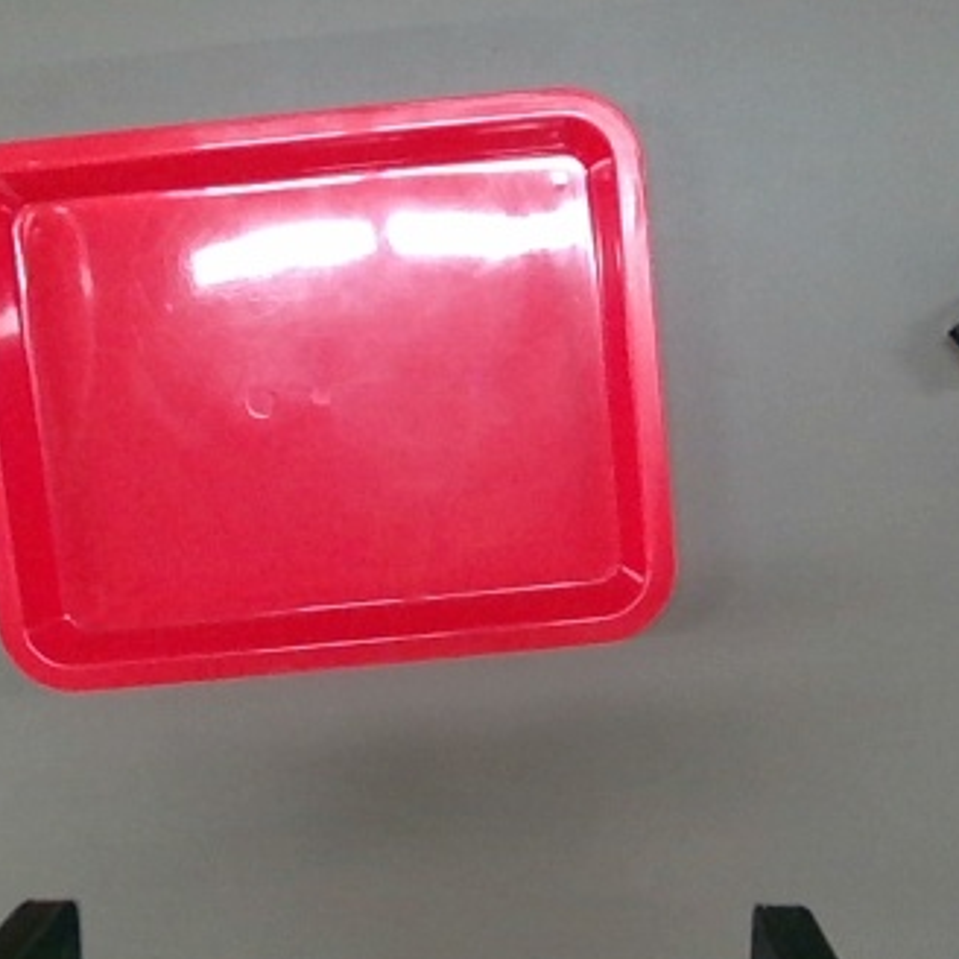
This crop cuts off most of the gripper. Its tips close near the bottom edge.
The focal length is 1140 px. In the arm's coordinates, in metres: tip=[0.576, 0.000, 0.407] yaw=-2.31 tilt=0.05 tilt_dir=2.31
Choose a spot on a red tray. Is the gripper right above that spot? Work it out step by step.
Red tray: pixel (317, 399)
Going straight down, the gripper lands at: (475, 513)
Offset right in the picture ≈ -0.077 m
Offset up in the picture ≈ 0.058 m
Picture right, in the arm's axes = (cos(yaw), sin(yaw)) = (cos(-2.31), sin(-2.31)) = (-0.674, -0.739)
Picture up, in the arm's axes = (-sin(yaw), cos(yaw)) = (0.739, -0.674)
Move = offset right × picture right + offset up × picture up = -0.077 × (-0.674, -0.739) + 0.058 × (0.739, -0.674) = (0.095, 0.018) m
New position = tip + move = (0.576, 0.000) + (0.095, 0.018) = (0.671, 0.018) m
Distance to move = √(0.095² + 0.018²) = 0.097 m
Lined up (within 0.02 m)? 0.097 ≥ 0.02, so no
